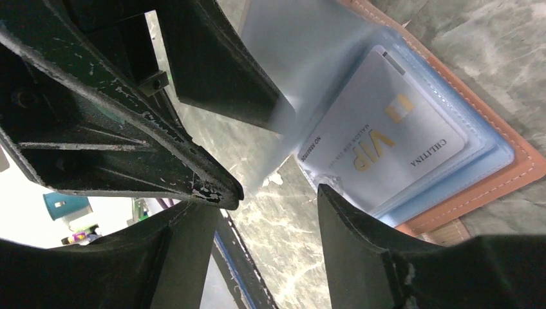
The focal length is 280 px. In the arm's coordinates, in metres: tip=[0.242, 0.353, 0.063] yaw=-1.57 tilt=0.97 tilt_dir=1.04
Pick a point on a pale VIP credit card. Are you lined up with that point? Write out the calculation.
Pale VIP credit card: pixel (384, 138)
Where the gripper would land if lowered vertically: (316, 168)
Gap right in the picture ~ 0.041 m
Gap up in the picture ~ 0.032 m
Picture right, in the arm's axes = (cos(yaw), sin(yaw)) = (cos(-1.57), sin(-1.57)) = (0.001, -1.000)
Picture up, in the arm's axes = (-sin(yaw), cos(yaw)) = (1.000, 0.001)
Move = gap right * picture right + gap up * picture up = 0.041 * (0.001, -1.000) + 0.032 * (1.000, 0.001) = (0.032, -0.041) m
Target = tip + move = (0.242, 0.353) + (0.032, -0.041) = (0.274, 0.312) m
Distance to move = sqrt(0.032**2 + (-0.041)**2) = 0.052 m
Lined up (within 0.02 m)? 0.052 >= 0.02, so no
